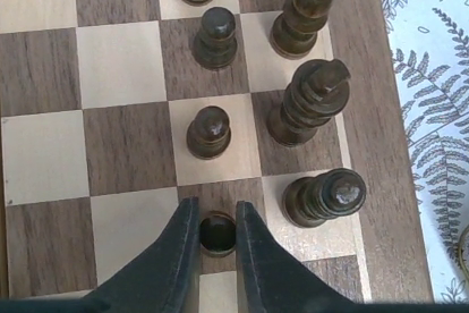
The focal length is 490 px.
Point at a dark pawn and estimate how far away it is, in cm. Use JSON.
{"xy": [216, 234], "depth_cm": 15.1}
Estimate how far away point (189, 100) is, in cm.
17.4
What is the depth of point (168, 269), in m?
0.090
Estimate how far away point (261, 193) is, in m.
0.171
